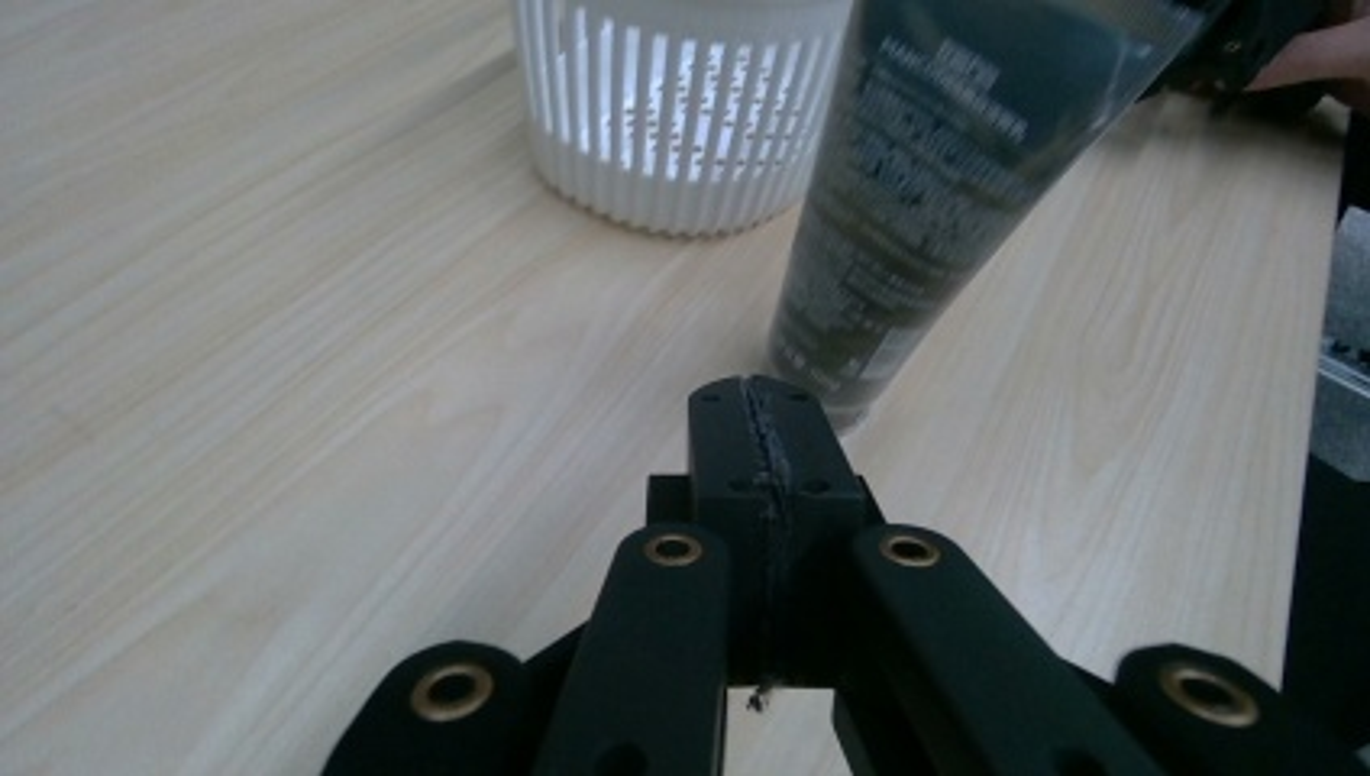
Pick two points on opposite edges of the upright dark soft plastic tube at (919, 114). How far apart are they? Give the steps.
Actual span: about 5.1 cm
Opposite edges: (845, 48), (1028, 211)
Span in pixels = sqrt((1028 - 845)^2 + (211 - 48)^2) = 245 px
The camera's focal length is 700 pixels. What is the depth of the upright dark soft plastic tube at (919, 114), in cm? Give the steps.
Distance = focal length * actual span / span in pixels = 700 * 5.1 / 245 = 14.6 cm
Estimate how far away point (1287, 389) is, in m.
0.266
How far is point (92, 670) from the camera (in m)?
0.167
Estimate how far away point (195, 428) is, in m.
0.203
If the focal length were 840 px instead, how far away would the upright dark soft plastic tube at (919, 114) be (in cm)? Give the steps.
Distance = focal length * actual span / span in pixels = 840 * 5.1 / 245 = 17.5 cm
